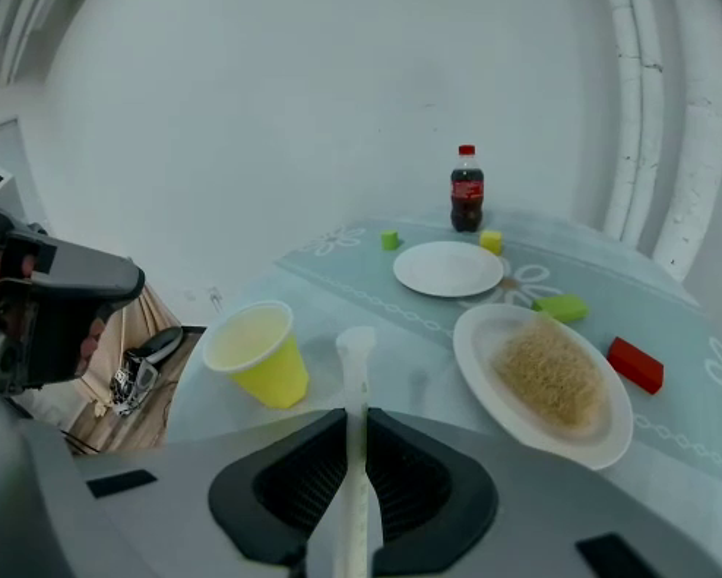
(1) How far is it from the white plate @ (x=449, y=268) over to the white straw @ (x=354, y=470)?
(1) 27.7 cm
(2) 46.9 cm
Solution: (1) 27.7 cm
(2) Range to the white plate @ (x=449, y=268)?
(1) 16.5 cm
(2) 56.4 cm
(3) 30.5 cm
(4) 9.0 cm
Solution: (3) 30.5 cm
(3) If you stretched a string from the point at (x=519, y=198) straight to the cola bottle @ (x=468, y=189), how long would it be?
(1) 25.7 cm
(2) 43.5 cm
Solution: (2) 43.5 cm
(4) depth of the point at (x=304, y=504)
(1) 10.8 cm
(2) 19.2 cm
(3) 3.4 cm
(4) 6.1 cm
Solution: (4) 6.1 cm
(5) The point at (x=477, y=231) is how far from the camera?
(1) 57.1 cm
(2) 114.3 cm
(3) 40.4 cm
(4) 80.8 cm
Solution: (3) 40.4 cm
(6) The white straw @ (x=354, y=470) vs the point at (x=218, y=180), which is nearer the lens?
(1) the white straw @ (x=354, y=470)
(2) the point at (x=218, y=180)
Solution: (1) the white straw @ (x=354, y=470)
